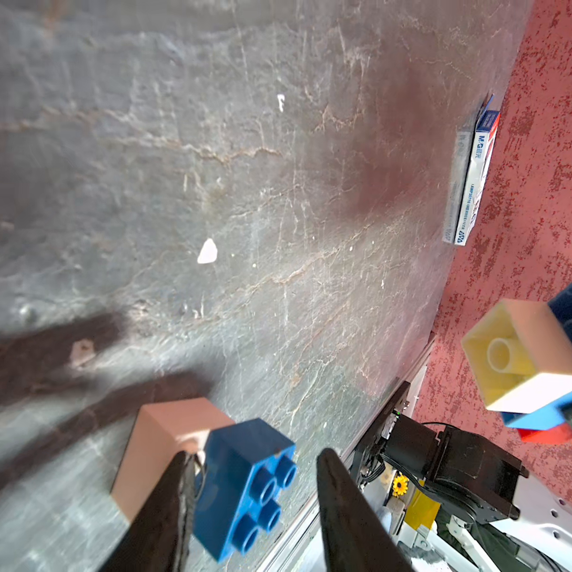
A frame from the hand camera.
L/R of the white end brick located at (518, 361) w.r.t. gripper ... right
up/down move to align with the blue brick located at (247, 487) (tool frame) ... down: 0.012m
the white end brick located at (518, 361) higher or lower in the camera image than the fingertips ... higher
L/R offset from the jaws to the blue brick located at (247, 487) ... left: 0.003m
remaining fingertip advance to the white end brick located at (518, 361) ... 0.034m
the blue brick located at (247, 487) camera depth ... 0.102m
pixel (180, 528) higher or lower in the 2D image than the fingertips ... lower
